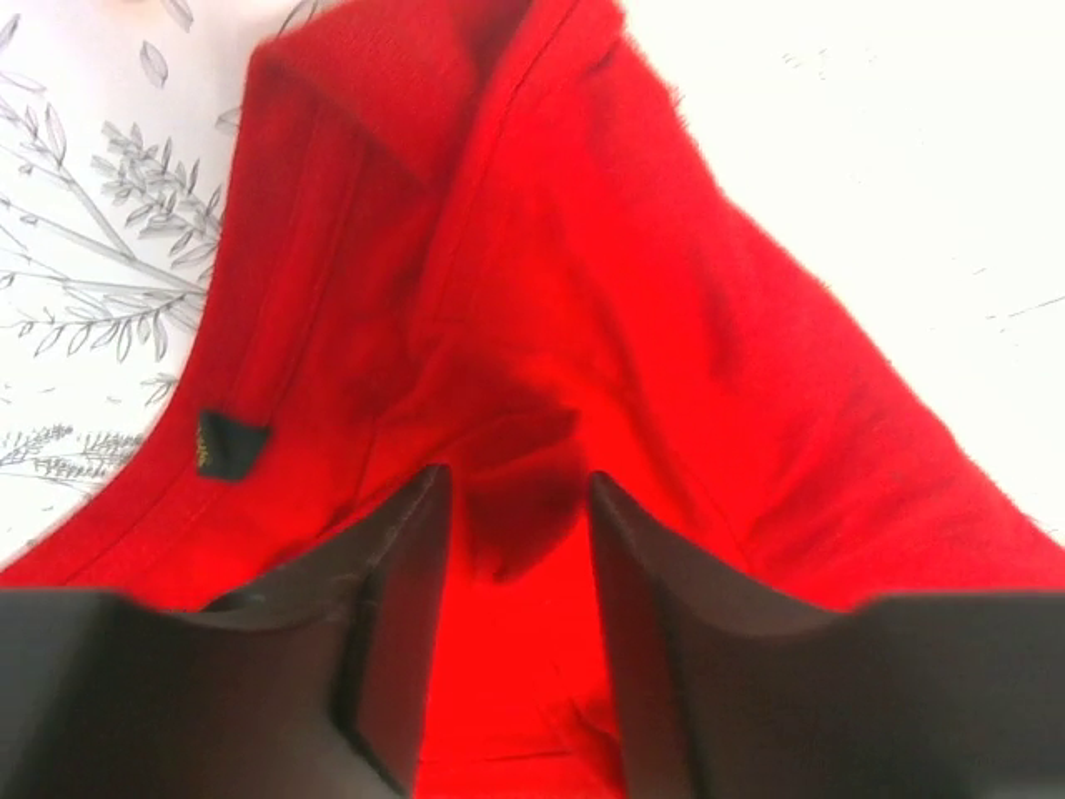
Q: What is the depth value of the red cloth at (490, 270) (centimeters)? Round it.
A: The depth is 14 centimeters.
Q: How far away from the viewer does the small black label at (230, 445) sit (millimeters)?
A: Approximately 152 millimeters.
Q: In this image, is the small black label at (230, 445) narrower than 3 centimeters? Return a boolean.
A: true
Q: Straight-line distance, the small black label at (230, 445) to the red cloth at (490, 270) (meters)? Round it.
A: 0.07 meters
